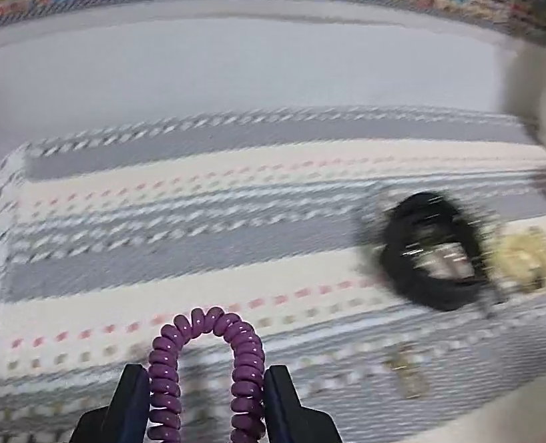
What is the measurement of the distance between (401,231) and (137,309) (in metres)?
0.15

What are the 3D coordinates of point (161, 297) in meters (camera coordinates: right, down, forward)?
(-0.059, 0.040, 0.211)

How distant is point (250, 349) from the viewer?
129 millimetres

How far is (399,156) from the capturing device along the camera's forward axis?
0.36 m

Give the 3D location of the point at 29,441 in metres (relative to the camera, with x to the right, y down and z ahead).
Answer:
(-0.101, 0.093, 0.134)

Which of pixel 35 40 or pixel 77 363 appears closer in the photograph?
pixel 77 363

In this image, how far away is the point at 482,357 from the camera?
192 mm

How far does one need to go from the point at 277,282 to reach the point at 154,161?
0.496ft

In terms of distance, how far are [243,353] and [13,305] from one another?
0.492ft

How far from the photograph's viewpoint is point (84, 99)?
324 mm

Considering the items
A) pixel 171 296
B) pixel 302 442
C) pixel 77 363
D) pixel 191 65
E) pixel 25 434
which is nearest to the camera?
pixel 302 442

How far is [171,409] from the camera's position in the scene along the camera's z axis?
0.368 feet

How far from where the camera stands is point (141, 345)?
0.18m

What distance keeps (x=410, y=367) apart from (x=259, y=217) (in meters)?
0.14

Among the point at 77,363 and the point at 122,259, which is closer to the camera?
the point at 77,363

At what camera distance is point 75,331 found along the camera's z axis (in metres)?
0.18

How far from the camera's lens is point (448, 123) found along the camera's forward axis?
16.71 inches

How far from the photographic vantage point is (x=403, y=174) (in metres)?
0.34

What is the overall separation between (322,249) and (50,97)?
10.37 inches

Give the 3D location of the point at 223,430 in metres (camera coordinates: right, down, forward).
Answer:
(-0.019, 0.086, 0.154)

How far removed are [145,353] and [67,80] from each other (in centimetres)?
25.5

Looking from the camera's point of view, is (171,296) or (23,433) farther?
(171,296)

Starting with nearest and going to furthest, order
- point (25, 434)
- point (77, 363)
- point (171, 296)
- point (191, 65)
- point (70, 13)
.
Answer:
point (25, 434), point (77, 363), point (171, 296), point (70, 13), point (191, 65)
